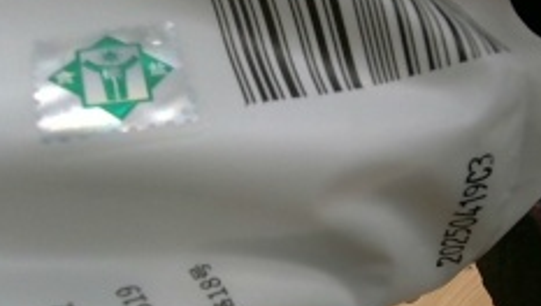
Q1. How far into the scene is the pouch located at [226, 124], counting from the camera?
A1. about 0.060 m

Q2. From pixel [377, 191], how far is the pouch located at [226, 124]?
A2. about 0.021 m

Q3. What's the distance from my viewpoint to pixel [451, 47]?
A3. about 0.065 m

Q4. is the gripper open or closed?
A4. can't tell, no gripper is clearly visible

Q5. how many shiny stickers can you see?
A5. just one

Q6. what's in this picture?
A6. a close-up of a pale grey or white plastic package with a barcode, a shiny sticker with a green design, and some black printed text on it.

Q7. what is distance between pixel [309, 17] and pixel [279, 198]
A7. about 0.023 m

